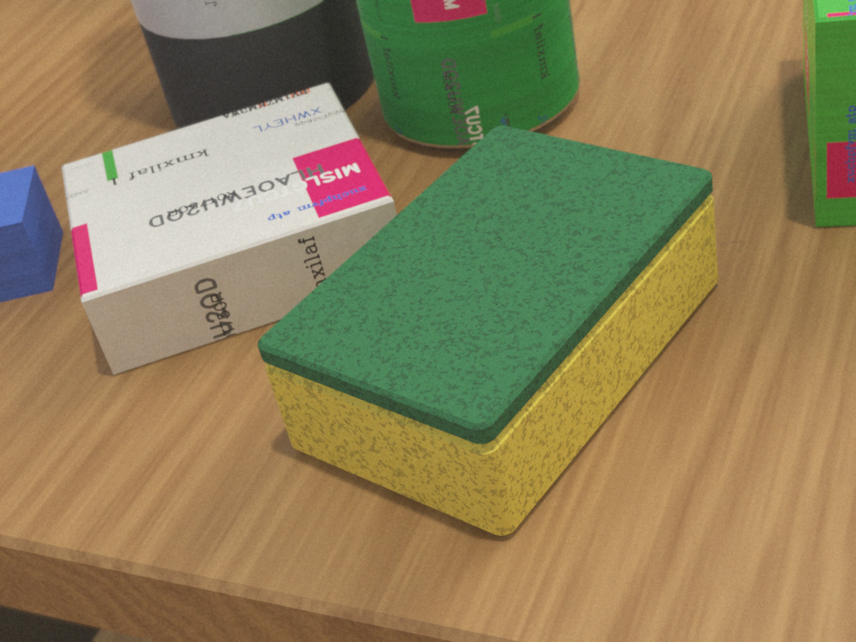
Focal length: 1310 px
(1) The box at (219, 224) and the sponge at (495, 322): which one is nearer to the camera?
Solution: The sponge.
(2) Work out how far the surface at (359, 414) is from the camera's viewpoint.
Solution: 291 mm.
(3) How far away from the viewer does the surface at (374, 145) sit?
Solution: 430 mm.
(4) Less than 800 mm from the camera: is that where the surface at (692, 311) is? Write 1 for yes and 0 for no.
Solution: 1
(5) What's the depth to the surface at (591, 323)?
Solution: 290 mm.
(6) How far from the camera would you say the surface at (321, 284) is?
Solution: 314 mm.
